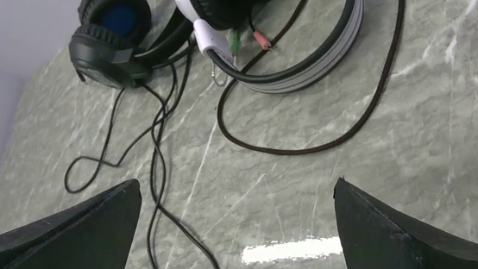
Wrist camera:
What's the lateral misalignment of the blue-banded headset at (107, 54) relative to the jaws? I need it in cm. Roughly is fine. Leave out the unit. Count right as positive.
-18
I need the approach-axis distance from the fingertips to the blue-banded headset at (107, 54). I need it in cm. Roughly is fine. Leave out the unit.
28
